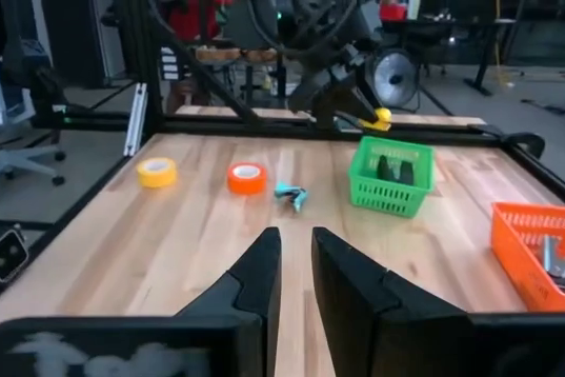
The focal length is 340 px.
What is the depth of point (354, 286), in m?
0.069
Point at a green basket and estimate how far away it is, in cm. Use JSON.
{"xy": [385, 196], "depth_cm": 47.7}
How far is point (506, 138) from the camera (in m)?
0.689
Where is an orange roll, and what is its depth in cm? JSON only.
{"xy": [245, 173], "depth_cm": 55.7}
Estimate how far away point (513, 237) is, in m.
0.376
